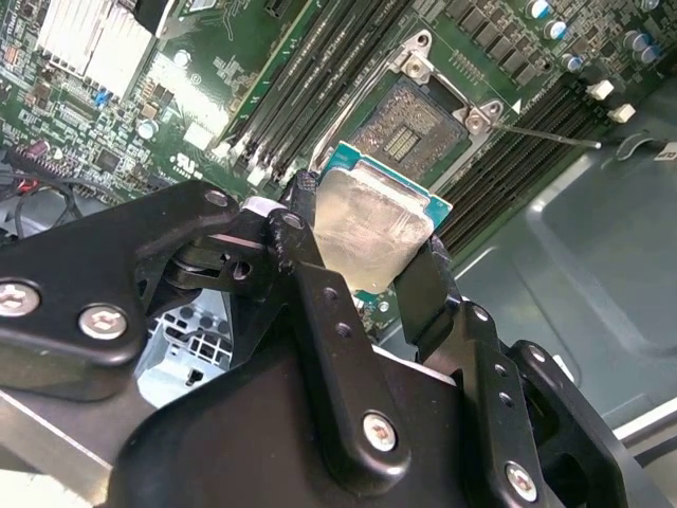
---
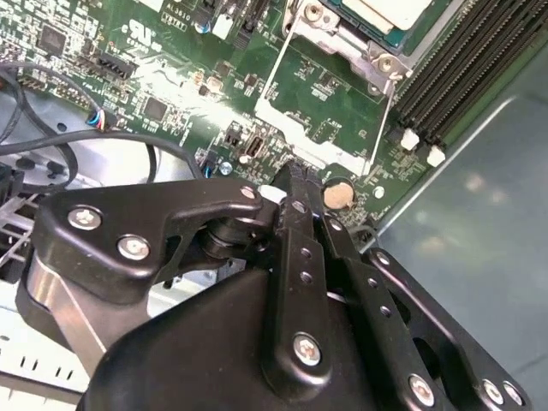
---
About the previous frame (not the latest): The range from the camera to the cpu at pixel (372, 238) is 14.6 cm.
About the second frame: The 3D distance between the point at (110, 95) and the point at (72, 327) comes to 15.8 cm.
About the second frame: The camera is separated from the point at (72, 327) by 6.6 cm.
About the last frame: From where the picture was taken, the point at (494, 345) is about 13.3 cm away.
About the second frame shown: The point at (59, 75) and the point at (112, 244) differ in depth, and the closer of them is the point at (112, 244).
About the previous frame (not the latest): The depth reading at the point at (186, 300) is 9.8 cm.
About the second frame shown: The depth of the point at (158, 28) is 17.0 cm.
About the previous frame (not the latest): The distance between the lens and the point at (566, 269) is 21.9 cm.
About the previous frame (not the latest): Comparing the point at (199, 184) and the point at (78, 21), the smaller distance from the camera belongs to the point at (199, 184).
